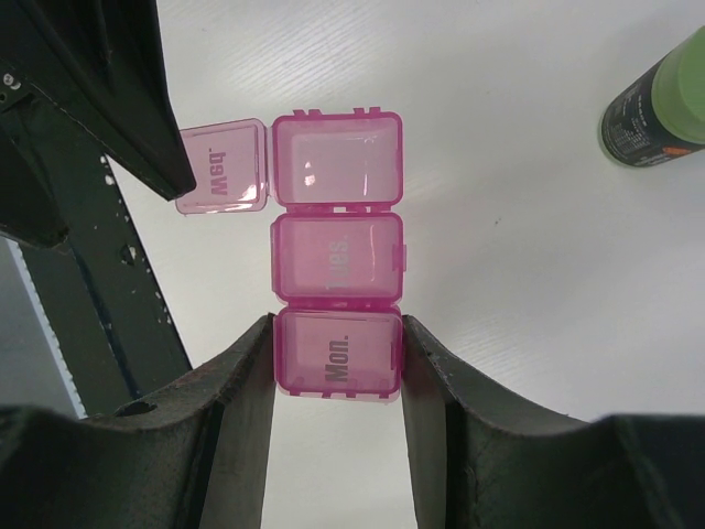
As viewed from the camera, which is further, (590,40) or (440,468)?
(590,40)

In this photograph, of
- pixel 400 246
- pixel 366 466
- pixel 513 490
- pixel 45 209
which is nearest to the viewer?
pixel 513 490

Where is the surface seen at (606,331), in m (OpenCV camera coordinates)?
(0.170, 0.042, 0.286)

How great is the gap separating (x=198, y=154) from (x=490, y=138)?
8.67 inches

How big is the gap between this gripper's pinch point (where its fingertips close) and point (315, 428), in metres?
0.220

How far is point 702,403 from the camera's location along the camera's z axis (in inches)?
10.89

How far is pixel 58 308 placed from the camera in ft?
1.261

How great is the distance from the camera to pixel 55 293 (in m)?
0.384

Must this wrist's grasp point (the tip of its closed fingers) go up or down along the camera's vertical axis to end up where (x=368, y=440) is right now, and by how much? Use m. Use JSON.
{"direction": "down", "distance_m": 0.112}

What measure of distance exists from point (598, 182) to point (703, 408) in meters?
0.161

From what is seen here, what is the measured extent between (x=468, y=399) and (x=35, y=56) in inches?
4.47

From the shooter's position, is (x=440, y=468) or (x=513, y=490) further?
(x=440, y=468)

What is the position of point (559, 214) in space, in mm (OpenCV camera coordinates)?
(138, -36, 287)

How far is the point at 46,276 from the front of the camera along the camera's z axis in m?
0.385

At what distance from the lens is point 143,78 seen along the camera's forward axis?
0.122 meters

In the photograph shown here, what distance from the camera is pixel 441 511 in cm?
8.2

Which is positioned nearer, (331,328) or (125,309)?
(331,328)

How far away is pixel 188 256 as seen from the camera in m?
0.354

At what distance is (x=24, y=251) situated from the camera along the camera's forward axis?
1.273ft

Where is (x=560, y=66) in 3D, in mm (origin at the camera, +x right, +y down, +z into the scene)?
(136, -132, 280)

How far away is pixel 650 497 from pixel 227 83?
0.363m

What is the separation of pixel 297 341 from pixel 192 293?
0.252 m

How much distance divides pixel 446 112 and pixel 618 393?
22.4 centimetres

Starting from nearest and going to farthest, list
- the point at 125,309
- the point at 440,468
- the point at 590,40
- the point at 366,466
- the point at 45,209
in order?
1. the point at 440,468
2. the point at 45,209
3. the point at 590,40
4. the point at 366,466
5. the point at 125,309

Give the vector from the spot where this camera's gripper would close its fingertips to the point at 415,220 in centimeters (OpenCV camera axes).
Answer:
(4.9, -5.4, 16.1)

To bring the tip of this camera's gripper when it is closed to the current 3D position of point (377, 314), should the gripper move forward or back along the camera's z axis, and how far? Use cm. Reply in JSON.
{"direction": "back", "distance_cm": 1.9}

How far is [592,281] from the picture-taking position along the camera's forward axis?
286 mm
